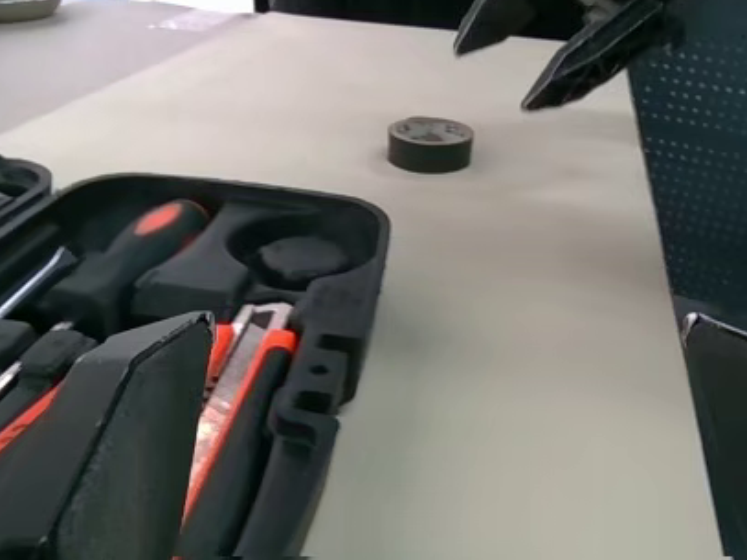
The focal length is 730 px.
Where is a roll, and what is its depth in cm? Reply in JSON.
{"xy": [430, 142], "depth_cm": 41.2}
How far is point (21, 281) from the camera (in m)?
0.260
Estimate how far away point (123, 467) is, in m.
0.071
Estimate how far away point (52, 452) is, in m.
0.065
